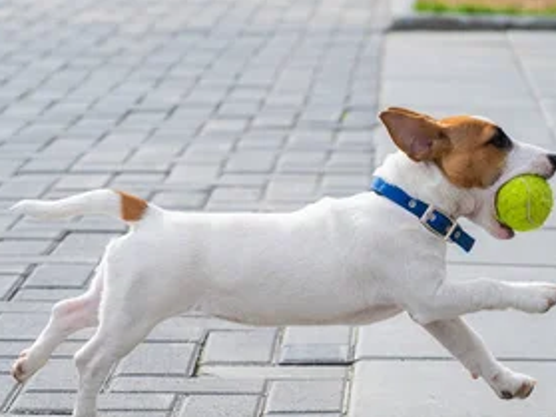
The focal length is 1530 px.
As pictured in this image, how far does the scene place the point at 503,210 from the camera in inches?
176

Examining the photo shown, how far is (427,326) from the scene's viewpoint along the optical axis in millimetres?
4590

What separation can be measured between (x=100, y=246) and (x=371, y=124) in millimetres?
2844

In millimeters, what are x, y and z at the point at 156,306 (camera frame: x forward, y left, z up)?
(4456, 352, -284)

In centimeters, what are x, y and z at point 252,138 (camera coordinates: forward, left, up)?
(883, 15, 40)

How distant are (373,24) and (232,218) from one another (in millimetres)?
8940

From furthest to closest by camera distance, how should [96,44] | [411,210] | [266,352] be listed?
[96,44]
[266,352]
[411,210]

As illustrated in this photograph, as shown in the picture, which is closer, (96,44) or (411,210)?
(411,210)

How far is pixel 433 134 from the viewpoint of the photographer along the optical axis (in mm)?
4436

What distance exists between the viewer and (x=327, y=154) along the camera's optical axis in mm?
8350

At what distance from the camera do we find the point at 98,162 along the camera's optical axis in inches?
325

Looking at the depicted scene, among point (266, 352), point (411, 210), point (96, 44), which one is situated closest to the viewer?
point (411, 210)

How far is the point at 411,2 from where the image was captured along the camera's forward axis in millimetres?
13791

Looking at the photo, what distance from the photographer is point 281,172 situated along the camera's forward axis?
26.1 feet

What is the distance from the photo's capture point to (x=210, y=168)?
8079 millimetres

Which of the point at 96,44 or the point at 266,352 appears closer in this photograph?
the point at 266,352

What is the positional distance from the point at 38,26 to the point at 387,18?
9.92ft

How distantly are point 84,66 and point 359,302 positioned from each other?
7057 millimetres

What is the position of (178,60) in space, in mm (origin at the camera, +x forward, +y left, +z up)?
(11505, 742, 1100)

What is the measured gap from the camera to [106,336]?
4.48 meters

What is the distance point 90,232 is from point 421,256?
9.24 ft

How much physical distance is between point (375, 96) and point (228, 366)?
16.3ft
